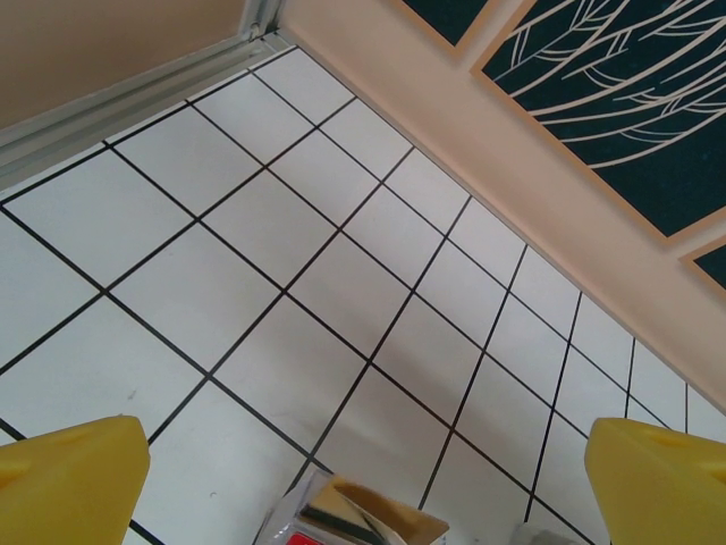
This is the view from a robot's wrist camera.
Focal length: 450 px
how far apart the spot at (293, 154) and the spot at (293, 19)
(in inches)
Around 9.7 inches.
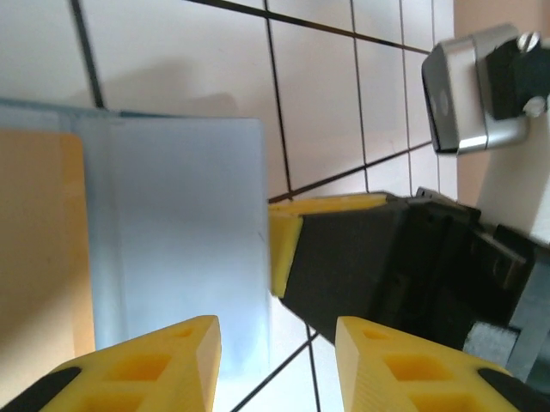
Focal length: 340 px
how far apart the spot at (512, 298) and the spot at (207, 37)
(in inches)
Around 6.0 inches.
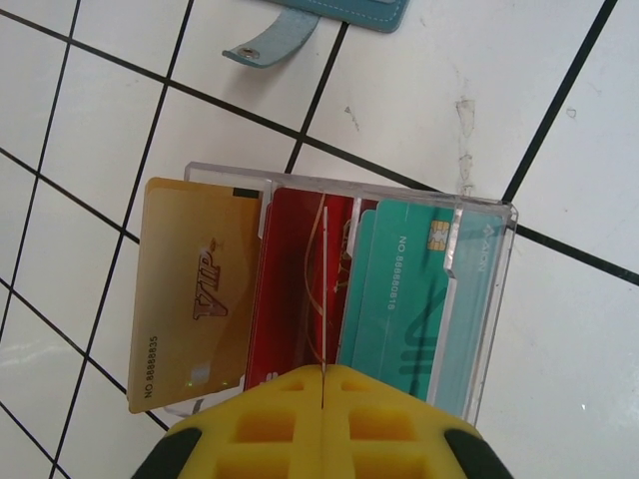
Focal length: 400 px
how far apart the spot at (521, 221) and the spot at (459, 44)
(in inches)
Around 3.1 inches.
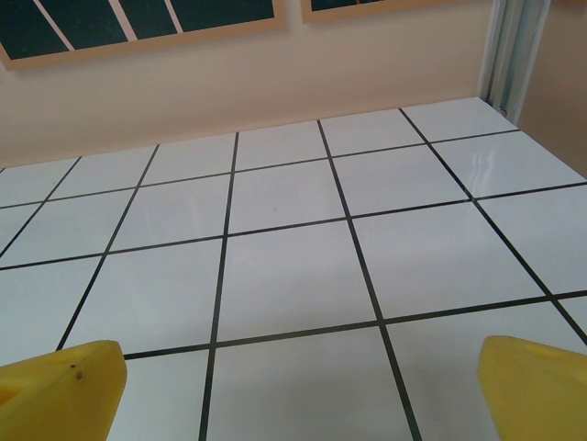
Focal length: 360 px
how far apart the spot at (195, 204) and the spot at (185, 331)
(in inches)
Around 5.5 inches.
